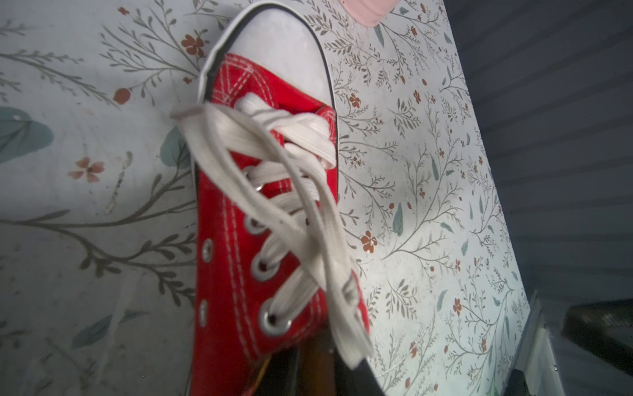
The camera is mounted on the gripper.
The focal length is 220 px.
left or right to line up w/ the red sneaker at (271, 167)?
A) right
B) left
B

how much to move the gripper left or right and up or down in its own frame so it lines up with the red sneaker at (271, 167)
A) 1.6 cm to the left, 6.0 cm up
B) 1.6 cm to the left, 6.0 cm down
A

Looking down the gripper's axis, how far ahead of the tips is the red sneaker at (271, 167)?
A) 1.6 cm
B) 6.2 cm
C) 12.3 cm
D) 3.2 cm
A

